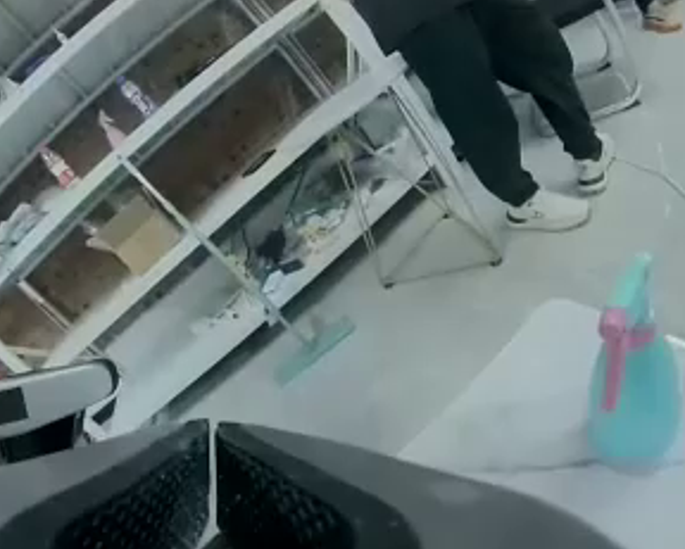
Compared to the spot at pixel [462, 348], how much farther from the lens is the spot at pixel [519, 117], in metres?
0.72
Which of the spot at pixel [498, 267] or the spot at pixel [374, 167] is the shorter distance from the camera?
spot at pixel [498, 267]
Depth difference? the spot at pixel [32, 184] vs. the spot at pixel [526, 253]. I need it in metres.
0.20
Is the spot at pixel [234, 117] out past 1 m from the camera? (yes/no)
Yes.
Give an estimate of the distance between the spot at pixel [462, 348] and the spot at pixel [519, 117]. I need it in metres.
1.33
Work out how far the spot at pixel [32, 184] is from the spot at pixel [374, 167]. I need it in metres.
1.76
